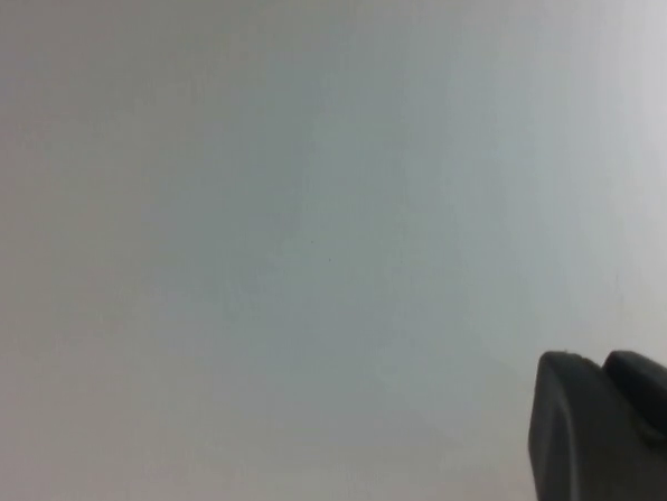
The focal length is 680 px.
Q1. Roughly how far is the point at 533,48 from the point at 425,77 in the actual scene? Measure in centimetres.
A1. About 8.9 centimetres

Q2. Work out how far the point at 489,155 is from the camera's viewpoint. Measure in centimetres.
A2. About 52.0 centimetres

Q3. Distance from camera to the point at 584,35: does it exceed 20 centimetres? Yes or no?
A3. Yes

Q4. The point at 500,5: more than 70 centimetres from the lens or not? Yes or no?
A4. No

